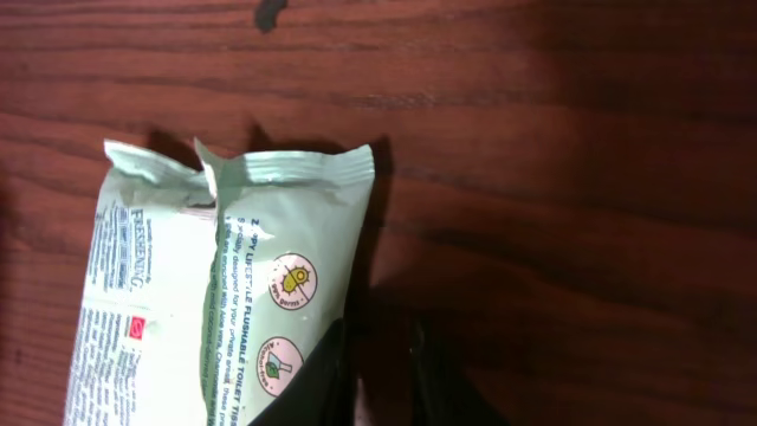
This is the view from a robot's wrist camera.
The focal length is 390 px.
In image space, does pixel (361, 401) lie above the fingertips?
No.
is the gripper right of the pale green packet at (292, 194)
Yes
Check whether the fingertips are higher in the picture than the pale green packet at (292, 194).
No.
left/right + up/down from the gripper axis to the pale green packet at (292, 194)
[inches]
It's 0.8 in left and 1.4 in up.
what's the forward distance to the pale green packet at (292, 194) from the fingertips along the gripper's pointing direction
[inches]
Still 0.5 in.
